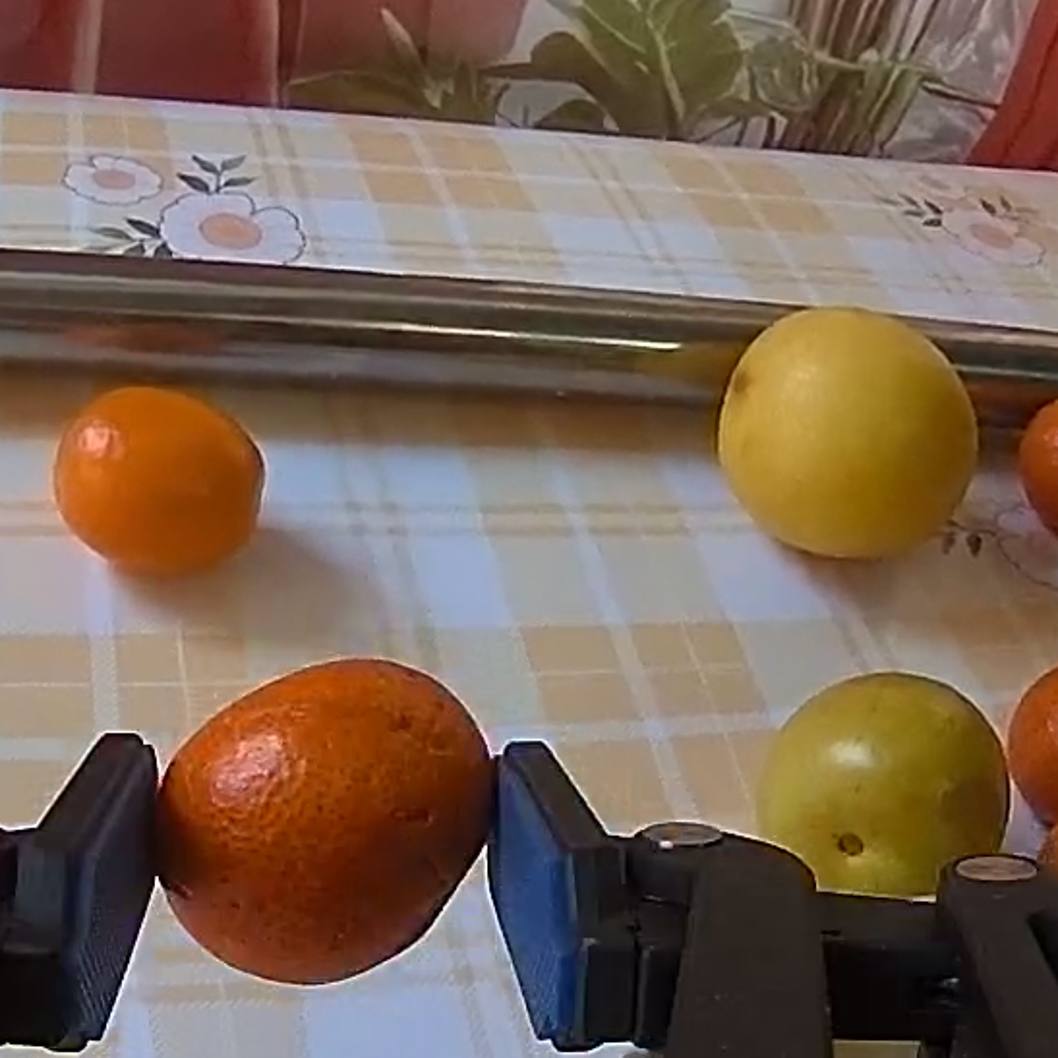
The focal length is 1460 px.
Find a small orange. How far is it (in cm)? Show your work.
Location: (151, 476)
Endpoints: (53, 466), (260, 496)
Apparent span = sqrt((260 - 53)**2 + (496 - 466)**2) = 209 px
Physical span ~ 4.0 cm
Depth = focal length * physical span / apparent span = 1460 * 4.0 / 209 = 27.9 cm
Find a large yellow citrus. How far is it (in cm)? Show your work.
Location: (840, 424)
Endpoints: (810, 551), (888, 318)
Apparent span = sqrt((888 - 810)**2 + (551 - 318)**2) = 246 px
Physical span ~ 5.3 cm
Depth = focal length * physical span / apparent span = 1460 * 5.3 / 246 = 31.5 cm
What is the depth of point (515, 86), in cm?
75.9
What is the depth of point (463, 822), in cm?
13.7
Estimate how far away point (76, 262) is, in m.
0.314
